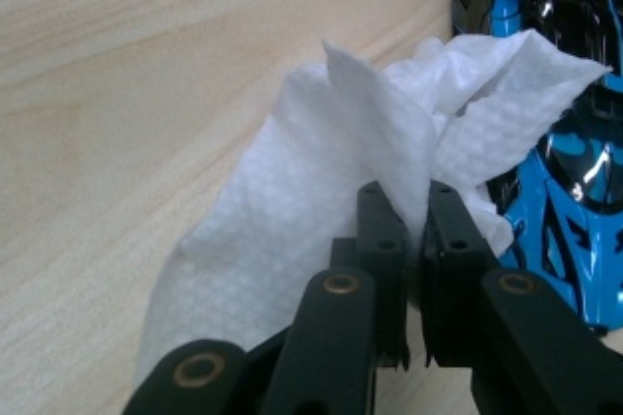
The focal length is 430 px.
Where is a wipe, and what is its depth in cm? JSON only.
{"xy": [235, 282], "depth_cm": 9.1}
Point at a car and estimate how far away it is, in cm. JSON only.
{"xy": [596, 201], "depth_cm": 11.2}
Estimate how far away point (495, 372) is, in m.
0.065
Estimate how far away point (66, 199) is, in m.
0.100
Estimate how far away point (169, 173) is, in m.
0.108
